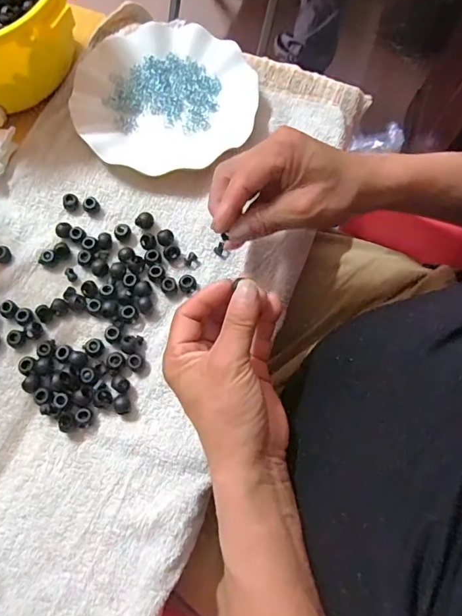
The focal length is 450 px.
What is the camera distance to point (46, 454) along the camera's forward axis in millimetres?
348

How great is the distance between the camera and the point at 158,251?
405 mm

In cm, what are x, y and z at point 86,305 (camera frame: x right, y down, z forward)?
(-12.7, -0.3, 38.2)

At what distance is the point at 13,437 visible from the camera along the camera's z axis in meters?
0.350

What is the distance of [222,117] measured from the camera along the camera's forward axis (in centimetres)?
44.9

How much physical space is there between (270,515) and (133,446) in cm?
11.9

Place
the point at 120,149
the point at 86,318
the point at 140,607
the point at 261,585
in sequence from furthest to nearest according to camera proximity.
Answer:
the point at 120,149
the point at 86,318
the point at 140,607
the point at 261,585

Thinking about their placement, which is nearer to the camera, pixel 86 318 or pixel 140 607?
pixel 140 607

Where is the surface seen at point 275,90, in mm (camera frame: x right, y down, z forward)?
(44, -230, 477)

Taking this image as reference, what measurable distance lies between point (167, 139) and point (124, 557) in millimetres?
370

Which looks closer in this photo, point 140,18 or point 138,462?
point 138,462

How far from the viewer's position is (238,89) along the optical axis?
1.492ft

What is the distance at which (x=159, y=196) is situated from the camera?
427 millimetres

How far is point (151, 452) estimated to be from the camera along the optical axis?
1.147 ft

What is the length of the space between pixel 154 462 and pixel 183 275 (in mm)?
159

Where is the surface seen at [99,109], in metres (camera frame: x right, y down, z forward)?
(-0.135, -0.203, 0.442)

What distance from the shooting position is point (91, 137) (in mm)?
421

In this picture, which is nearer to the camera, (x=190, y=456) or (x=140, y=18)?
(x=190, y=456)

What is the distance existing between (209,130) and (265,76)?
3.62 inches

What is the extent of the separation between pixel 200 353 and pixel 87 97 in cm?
29.8

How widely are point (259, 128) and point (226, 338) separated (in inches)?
9.47

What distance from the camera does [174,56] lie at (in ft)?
1.531

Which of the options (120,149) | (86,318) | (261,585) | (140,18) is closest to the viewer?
(261,585)
